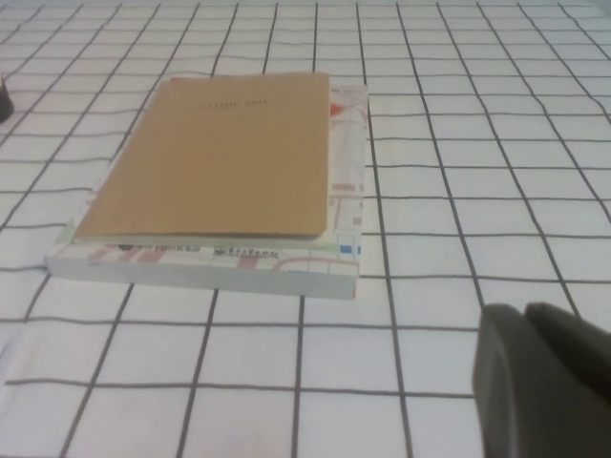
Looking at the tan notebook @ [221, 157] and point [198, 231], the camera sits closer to point [198, 231].
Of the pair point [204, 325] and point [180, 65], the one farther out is point [180, 65].
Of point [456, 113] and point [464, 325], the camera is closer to point [464, 325].
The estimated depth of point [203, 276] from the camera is thirty-two centimetres.
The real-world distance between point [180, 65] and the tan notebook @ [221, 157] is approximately twenty-three centimetres.
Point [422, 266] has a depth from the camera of thirty-four centimetres.
